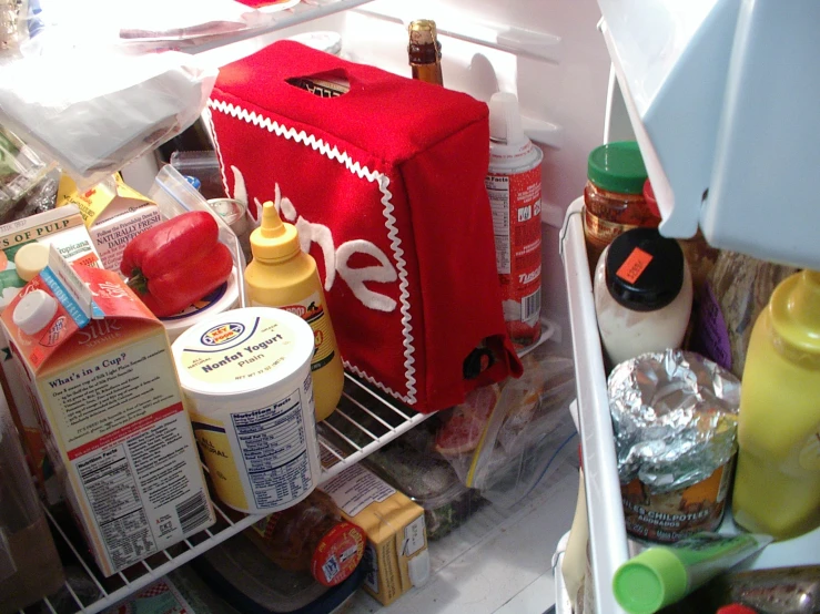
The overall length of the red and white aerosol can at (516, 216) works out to 22.7 cm.
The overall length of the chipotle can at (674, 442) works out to 11.7 cm.
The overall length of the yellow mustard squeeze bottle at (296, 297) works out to 17.2 cm.
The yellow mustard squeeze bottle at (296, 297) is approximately 5.9 cm in width.
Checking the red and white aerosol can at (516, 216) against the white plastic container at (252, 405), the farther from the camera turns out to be the red and white aerosol can.
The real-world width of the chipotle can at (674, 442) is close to 7.4 cm.
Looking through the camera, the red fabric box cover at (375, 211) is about 92.0 cm away.
